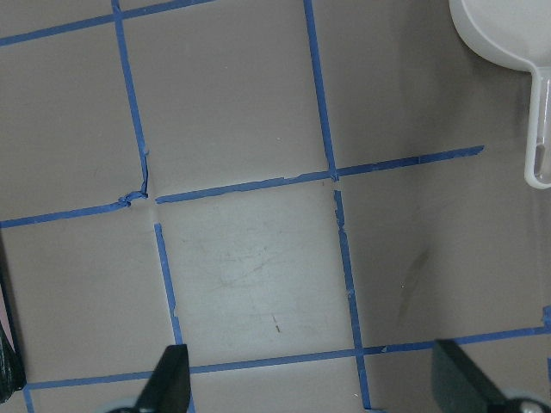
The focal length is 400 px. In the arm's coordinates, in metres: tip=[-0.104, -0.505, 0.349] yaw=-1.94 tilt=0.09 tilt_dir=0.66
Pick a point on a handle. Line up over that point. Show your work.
Handle: pixel (532, 176)
Going straight down, the gripper lands at: (311, 233)
Offset right in the image ~ 0.222 m
Offset up in the image ~ 0.068 m
Image right, in the arm's axes = (cos(yaw), sin(yaw)) = (cos(-1.94), sin(-1.94)) = (-0.361, -0.933)
Image up, in the arm's axes = (-sin(yaw), cos(yaw)) = (0.933, -0.361)
Move = offset right * image right + offset up * image up = 0.222 * (-0.361, -0.933) + 0.068 * (0.933, -0.361) = (-0.017, -0.232) m
Goal = tip + move = (-0.104, -0.505) + (-0.017, -0.232) = (-0.121, -0.737) m
Length of the move = sqrt((-0.017)**2 + (-0.232)**2) = 0.233 m
Lined up already (within 0.02 m)? 0.233 >= 0.02, so no
